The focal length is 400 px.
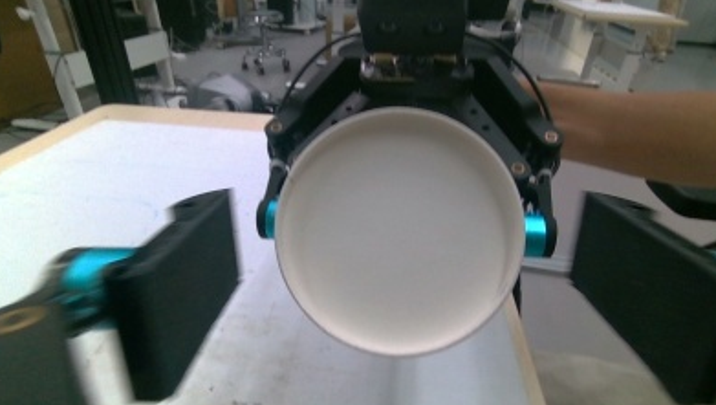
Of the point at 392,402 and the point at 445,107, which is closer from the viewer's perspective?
the point at 445,107

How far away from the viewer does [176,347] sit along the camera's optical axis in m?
0.075

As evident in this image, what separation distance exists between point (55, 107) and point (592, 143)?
2.661 metres

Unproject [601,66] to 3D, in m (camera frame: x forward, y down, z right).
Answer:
(3.242, -1.129, 2.030)

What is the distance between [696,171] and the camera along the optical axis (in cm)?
27.5

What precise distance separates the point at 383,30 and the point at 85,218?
33.8 centimetres

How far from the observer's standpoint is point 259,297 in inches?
11.39

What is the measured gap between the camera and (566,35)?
11.964 ft

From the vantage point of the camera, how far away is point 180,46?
3.314 meters

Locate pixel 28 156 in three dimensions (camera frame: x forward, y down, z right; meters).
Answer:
(0.464, -0.052, -0.378)

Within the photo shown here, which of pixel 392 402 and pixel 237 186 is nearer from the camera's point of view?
pixel 392 402

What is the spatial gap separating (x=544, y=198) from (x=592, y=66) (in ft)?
12.831

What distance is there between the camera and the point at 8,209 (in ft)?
1.207

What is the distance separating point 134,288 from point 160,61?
271.8 centimetres

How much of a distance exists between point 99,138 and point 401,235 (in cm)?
54.7

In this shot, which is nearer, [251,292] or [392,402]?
[392,402]

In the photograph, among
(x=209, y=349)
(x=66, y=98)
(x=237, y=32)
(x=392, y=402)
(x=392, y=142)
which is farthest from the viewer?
(x=237, y=32)

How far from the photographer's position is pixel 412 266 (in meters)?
0.091

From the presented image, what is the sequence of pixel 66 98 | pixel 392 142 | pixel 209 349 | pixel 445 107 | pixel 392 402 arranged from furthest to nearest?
pixel 66 98, pixel 209 349, pixel 392 402, pixel 445 107, pixel 392 142

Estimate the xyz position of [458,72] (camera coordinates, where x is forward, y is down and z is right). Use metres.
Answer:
(0.163, -0.054, 0.042)

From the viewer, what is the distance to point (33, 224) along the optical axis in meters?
0.352

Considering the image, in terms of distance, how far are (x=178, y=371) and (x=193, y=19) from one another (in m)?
3.821

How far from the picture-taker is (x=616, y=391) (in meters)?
0.358
